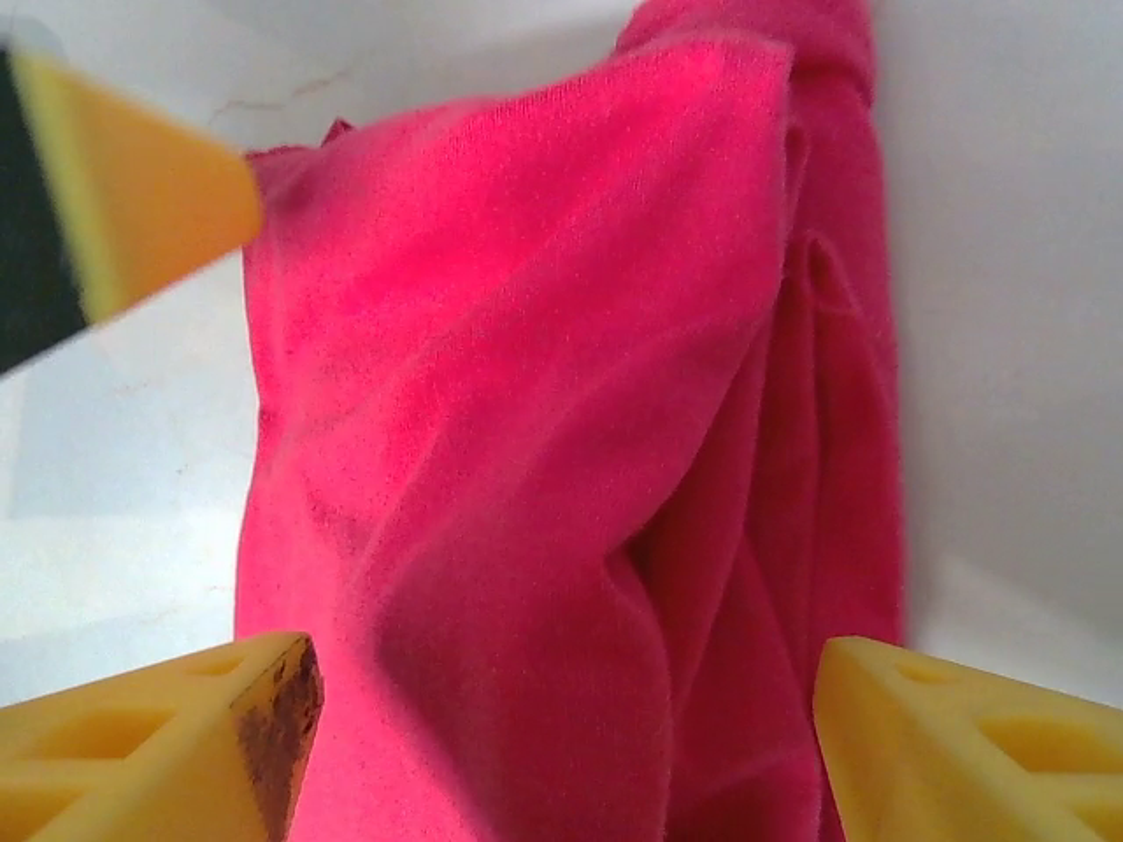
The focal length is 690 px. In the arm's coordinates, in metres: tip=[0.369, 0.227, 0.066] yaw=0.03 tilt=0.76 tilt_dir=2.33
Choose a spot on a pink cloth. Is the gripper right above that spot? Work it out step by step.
Pink cloth: at (606, 674)
Going straight down, the gripper lands at: (568, 667)
Gap right in the picture ≈ 0.006 m
Gap up in the picture ≈ 0.000 m
Picture right, in the arm's axes = (cos(yaw), sin(yaw)) = (cos(0.03), sin(0.03)) = (1.000, 0.030)
Picture up, in the arm's axes = (-sin(yaw), cos(yaw)) = (-0.030, 1.000)
Move = gap right × picture right + gap up × picture up = 0.006 × (1.000, 0.030) + 0.000 × (-0.030, 1.000) = (0.006, 0.000) m
Goal = tip + move = (0.369, 0.227) + (0.006, 0.000) = (0.375, 0.227) m
Distance to move = √(0.006² + 0.000²) = 0.006 m
Lined up (within 0.02 m)? 0.006 < 0.02, so yes
